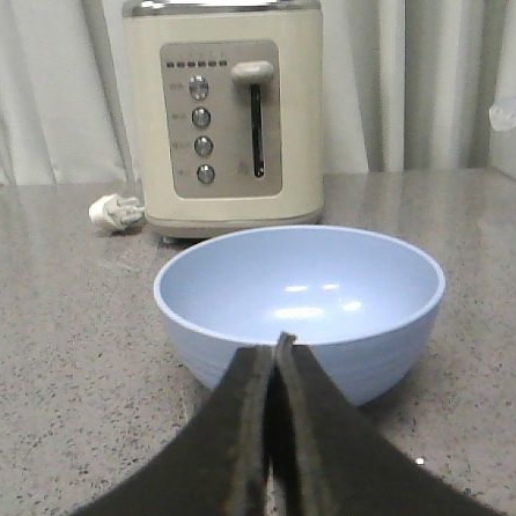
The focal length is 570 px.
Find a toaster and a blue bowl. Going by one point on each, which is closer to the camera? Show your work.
Toaster: pixel (226, 74), depth ≈ 40.0 cm
Blue bowl: pixel (356, 294), depth ≈ 31.8 cm
Depths: 31.8 < 40.0
Answer: blue bowl
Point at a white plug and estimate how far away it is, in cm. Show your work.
Location: (115, 213)
Edge pixels: (117, 194), (117, 230)
Span in pixels = 230 - 194 = 36 px
Real span ≈ 3.2 cm
Depth = focal length · real span / span in pixels = 570 · 3.2 / 36 = 50.7 cm
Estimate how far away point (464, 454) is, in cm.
23.1
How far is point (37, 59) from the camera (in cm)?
64.0
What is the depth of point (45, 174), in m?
0.696
